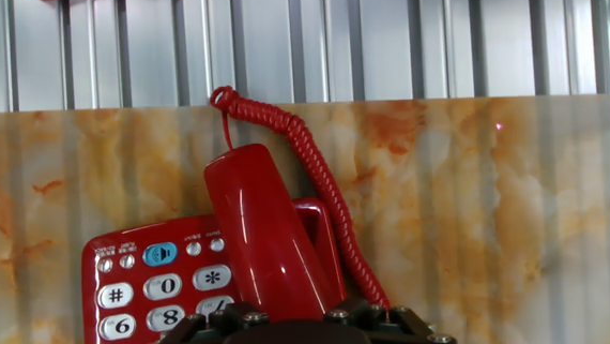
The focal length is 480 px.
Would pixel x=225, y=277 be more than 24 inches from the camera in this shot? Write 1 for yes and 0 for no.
0
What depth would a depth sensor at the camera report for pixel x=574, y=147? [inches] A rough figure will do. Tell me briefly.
Looks like 13 inches.
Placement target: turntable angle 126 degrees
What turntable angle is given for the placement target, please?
126 degrees
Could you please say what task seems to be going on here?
A gripper seems to be reaching for or handling a red telephone.
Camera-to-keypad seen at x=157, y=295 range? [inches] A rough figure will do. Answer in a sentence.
I'd say 12 inches.
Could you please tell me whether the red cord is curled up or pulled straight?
The red cord is curled into tight coils.
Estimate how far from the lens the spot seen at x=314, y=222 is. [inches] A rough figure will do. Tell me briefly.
About 12 inches from the camera.
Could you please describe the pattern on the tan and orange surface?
Marbled, stone-like pattern
